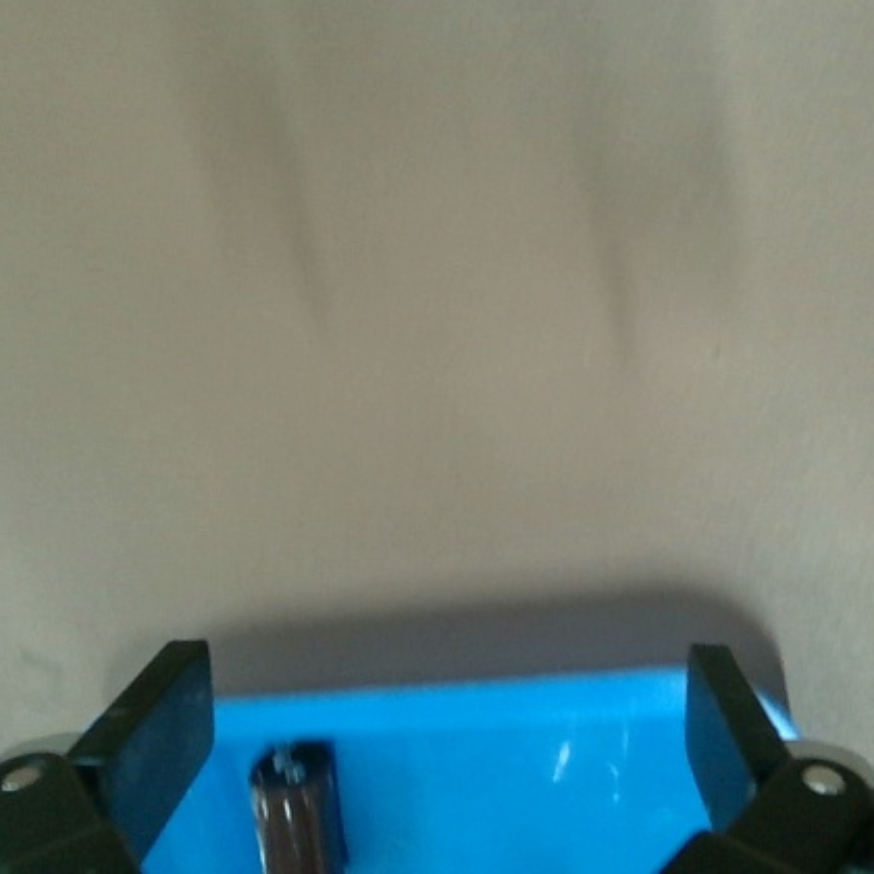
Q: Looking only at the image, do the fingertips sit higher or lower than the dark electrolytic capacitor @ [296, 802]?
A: Higher.
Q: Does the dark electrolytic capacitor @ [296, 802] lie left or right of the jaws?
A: left
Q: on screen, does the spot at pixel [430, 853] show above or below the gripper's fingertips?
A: Below.
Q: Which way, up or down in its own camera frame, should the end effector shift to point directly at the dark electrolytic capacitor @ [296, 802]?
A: down
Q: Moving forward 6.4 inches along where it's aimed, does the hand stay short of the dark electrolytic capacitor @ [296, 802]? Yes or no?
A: No.
